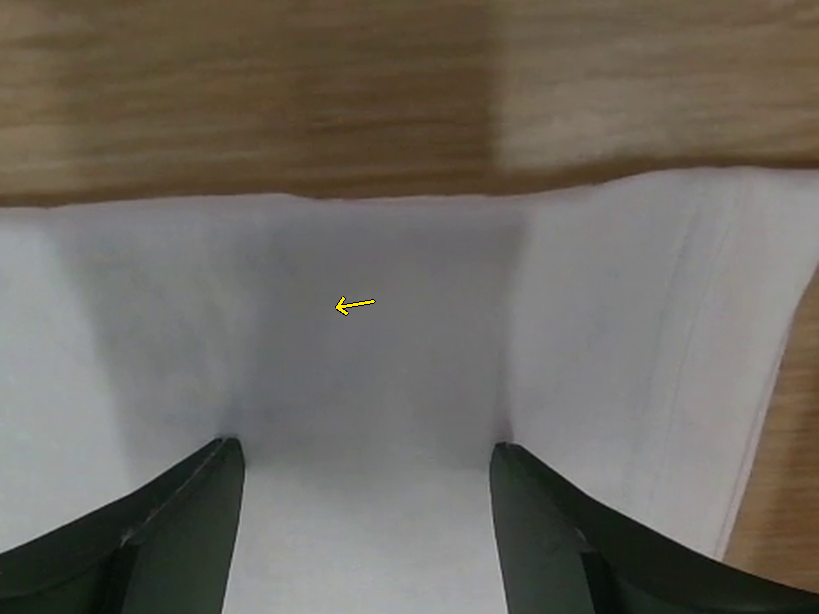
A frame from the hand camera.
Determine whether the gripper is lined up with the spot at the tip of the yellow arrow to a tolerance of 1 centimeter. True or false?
false

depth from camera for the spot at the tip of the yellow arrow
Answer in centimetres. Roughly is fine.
about 14 centimeters

